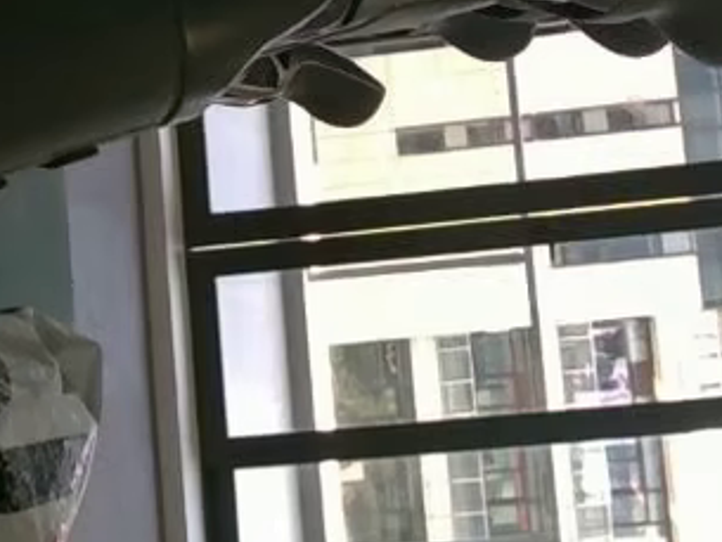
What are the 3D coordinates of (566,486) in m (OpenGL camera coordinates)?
(0.519, -0.540, -2.554)

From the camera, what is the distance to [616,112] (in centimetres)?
259.6

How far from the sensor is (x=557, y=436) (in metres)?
2.560

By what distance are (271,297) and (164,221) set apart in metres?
0.360

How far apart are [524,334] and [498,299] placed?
115 mm

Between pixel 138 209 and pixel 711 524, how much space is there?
5.275 feet

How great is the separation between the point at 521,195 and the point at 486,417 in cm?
58.2

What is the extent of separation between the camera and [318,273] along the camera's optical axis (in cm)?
284.3

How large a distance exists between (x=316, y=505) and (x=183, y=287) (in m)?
0.680

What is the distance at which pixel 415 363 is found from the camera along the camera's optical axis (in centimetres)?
272.3

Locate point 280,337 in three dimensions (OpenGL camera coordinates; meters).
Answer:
(-0.216, -0.182, -2.863)

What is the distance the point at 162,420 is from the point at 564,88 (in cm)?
132.8

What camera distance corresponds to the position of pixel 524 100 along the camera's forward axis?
268.4cm

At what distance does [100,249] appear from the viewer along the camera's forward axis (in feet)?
7.741

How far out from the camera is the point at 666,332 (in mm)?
2509

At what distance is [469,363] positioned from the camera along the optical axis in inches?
105.24

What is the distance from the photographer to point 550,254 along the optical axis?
263.0cm

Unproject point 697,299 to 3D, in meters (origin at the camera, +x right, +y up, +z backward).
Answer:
(0.833, -0.070, -2.489)
